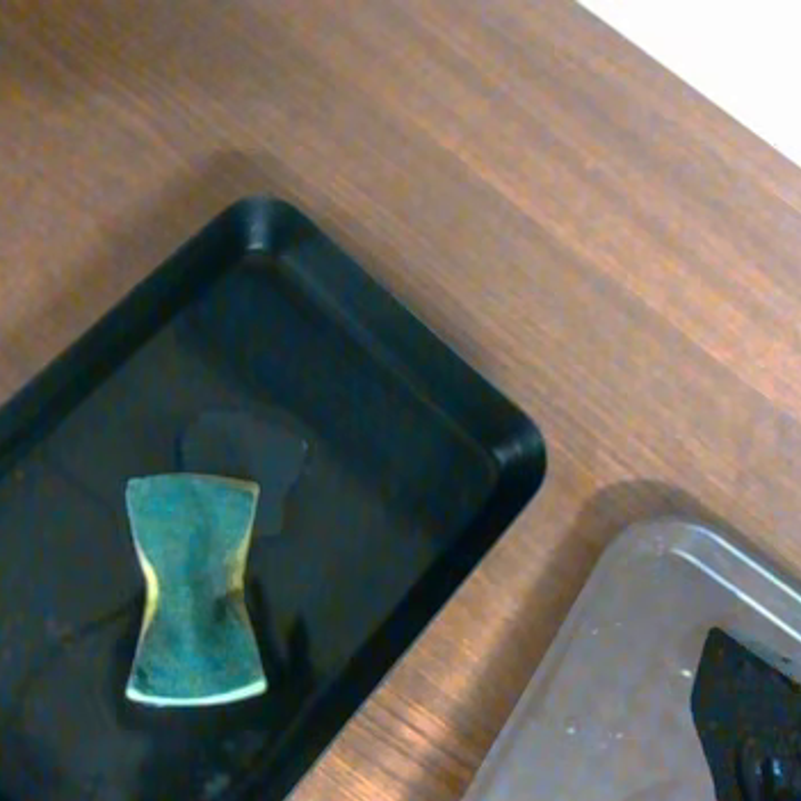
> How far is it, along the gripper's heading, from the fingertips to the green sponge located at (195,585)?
16.9 cm
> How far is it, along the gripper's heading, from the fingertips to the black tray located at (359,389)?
26.2 cm
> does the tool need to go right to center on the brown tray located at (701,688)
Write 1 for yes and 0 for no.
1
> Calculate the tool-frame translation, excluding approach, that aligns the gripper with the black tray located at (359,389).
right by 1.1 cm; down by 7.8 cm
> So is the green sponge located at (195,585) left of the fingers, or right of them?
left
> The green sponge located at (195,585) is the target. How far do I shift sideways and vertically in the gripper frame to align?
left by 5.8 cm; down by 12.4 cm
